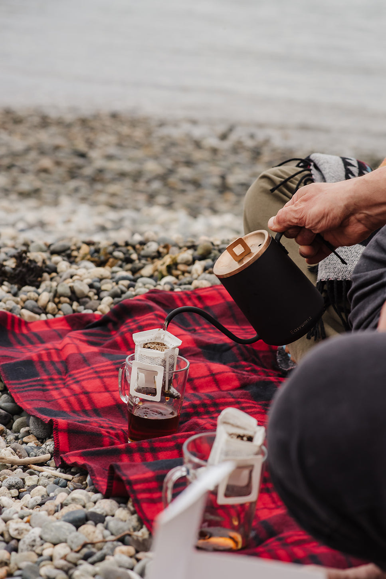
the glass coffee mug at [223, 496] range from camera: 811mm.
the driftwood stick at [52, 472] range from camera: 1033mm.
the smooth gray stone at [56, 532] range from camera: 901mm.
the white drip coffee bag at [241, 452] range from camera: 809mm.
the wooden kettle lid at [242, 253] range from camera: 1022mm.
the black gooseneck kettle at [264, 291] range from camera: 1016mm.
